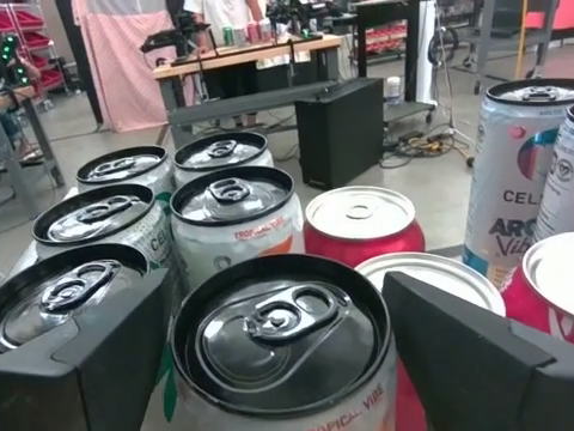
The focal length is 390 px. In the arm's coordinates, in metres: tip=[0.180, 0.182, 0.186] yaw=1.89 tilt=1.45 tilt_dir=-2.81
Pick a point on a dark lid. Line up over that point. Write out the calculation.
Dark lid: at (232, 196)
Where the gripper would land: (278, 286)
Error right in the image ≈ -0.015 m
Error up in the image ≈ 0.061 m
Image right, in the arm's axes = (cos(yaw), sin(yaw)) = (cos(1.89), sin(1.89)) = (-0.314, 0.949)
Image up, in the arm's axes = (-sin(yaw), cos(yaw)) = (-0.949, -0.314)
Move = error right * image right + error up * image up = -0.015 * (-0.314, 0.949) + 0.061 * (-0.949, -0.314) = (-0.053, -0.033) m
Goal = tip + move = (0.180, 0.182) + (-0.053, -0.033) = (0.127, 0.149) m
Distance to move = sqrt((-0.053)^2 + (-0.033)^2) = 0.062 m
Already lined up (within 0.02 m)? 0.062 >= 0.02, so no
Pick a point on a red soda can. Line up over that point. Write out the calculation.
Red soda can: at (562, 289)
Where the gripper would land: (278, 286)
Error right in the image ≈ 0.096 m
Error up in the image ≈ 0.017 m
Image right, in the arm's axes = (cos(yaw), sin(yaw)) = (cos(1.89), sin(1.89)) = (-0.314, 0.949)
Image up, in the arm's axes = (-sin(yaw), cos(yaw)) = (-0.949, -0.314)
Move = error right * image right + error up * image up = 0.096 * (-0.314, 0.949) + 0.017 * (-0.949, -0.314) = (-0.046, 0.086) m
Goal = tip + move = (0.180, 0.182) + (-0.046, 0.086) = (0.134, 0.268) m
Distance to move = sqrt((-0.046)^2 + 0.086^2) = 0.098 m
Already lined up (within 0.02 m)? 0.098 >= 0.02, so no
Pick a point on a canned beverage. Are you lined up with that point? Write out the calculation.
Canned beverage: at (524, 105)
Where the gripper would land: (278, 286)
Error right in the image ≈ 0.145 m
Error up in the image ≈ 0.125 m
Image right, in the arm's axes = (cos(yaw), sin(yaw)) = (cos(1.89), sin(1.89)) = (-0.314, 0.949)
Image up, in the arm's axes = (-sin(yaw), cos(yaw)) = (-0.949, -0.314)
Move = error right * image right + error up * image up = 0.145 * (-0.314, 0.949) + 0.125 * (-0.949, -0.314) = (-0.164, 0.098) m
Goal = tip + move = (0.180, 0.182) + (-0.164, 0.098) = (0.016, 0.280) m
Distance to move = sqrt((-0.164)^2 + 0.098^2) = 0.191 m
Lined up (within 0.02 m)? 0.191 >= 0.02, so no
